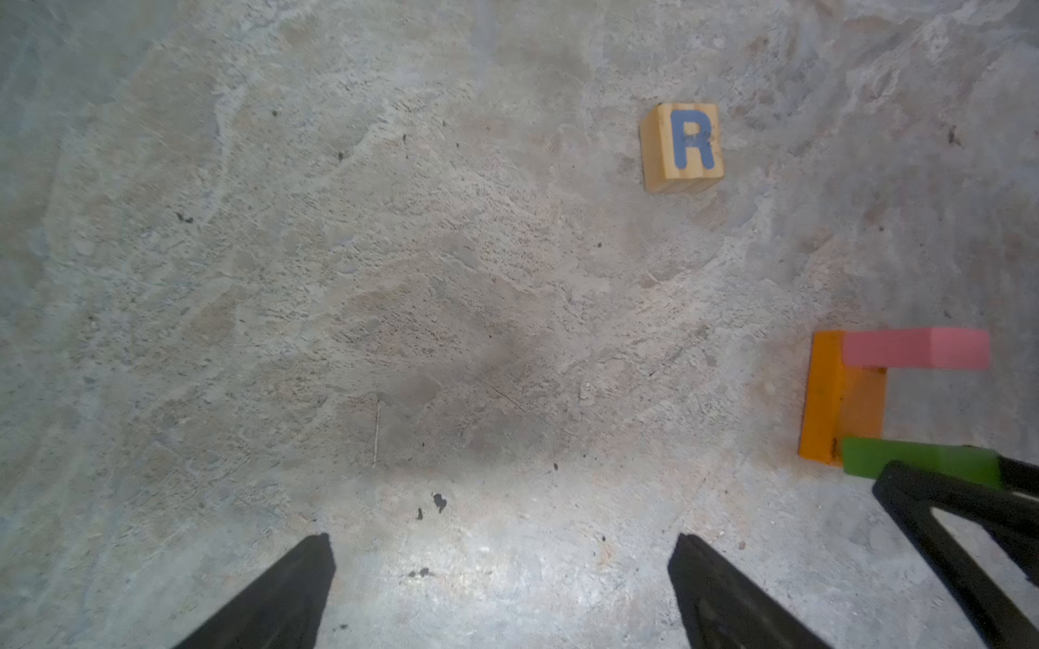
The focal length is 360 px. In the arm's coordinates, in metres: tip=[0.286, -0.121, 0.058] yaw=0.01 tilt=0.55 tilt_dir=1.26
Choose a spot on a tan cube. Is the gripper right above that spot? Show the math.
Tan cube: at (683, 163)
Where the gripper would land: (473, 487)
Error right in the image ≈ 0.087 m
Error up in the image ≈ 0.125 m
Image right, in the arm's axes = (cos(yaw), sin(yaw)) = (cos(0.01), sin(0.01)) = (1.000, 0.010)
Image up, in the arm's axes = (-sin(yaw), cos(yaw)) = (-0.010, 1.000)
Move = error right × image right + error up × image up = 0.087 × (1.000, 0.010) + 0.125 × (-0.010, 1.000) = (0.086, 0.126) m
New position = tip + move = (0.286, -0.121) + (0.086, 0.126) = (0.372, 0.005) m
Distance to move = √(0.086² + 0.126²) = 0.153 m
Lined up (within 0.02 m)? 0.153 ≥ 0.02, so no
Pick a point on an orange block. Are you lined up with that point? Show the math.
Orange block: at (846, 395)
Where the gripper would land: (473, 487)
Error right in the image ≈ 0.167 m
Error up in the image ≈ 0.033 m
Image right, in the arm's axes = (cos(yaw), sin(yaw)) = (cos(0.01), sin(0.01)) = (1.000, 0.010)
Image up, in the arm's axes = (-sin(yaw), cos(yaw)) = (-0.010, 1.000)
Move = error right × image right + error up × image up = 0.167 × (1.000, 0.010) + 0.033 × (-0.010, 1.000) = (0.167, 0.035) m
New position = tip + move = (0.286, -0.121) + (0.167, 0.035) = (0.453, -0.086) m
Distance to move = √(0.167² + 0.035²) = 0.171 m
Lined up (within 0.02 m)? 0.171 ≥ 0.02, so no
